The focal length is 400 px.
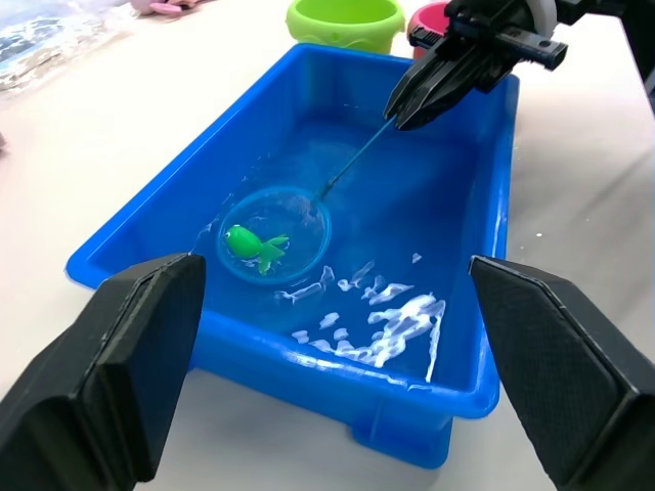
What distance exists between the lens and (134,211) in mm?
224

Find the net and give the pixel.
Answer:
(300,220)

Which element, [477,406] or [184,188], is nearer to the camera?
[477,406]

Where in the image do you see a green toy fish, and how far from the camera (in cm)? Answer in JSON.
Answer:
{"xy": [250, 242], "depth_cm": 25.8}

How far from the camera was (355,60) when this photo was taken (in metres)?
0.368

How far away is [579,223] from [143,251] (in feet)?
1.089

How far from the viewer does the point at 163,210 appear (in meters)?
0.244

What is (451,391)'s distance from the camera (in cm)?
15.4

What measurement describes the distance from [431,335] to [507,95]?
0.613ft

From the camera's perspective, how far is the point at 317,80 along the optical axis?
38.8 centimetres

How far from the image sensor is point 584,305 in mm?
68

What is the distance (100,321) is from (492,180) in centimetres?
22.7

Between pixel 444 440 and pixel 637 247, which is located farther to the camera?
pixel 637 247

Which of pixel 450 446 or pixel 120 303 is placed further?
pixel 450 446

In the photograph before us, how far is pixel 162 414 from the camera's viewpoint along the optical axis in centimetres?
7.1

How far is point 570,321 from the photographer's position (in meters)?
0.065

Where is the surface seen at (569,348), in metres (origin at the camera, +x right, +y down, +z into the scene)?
(0.040, 0.016, 0.064)

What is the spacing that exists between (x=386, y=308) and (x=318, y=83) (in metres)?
0.246

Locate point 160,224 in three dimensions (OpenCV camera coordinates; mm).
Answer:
(-99, -13, 245)
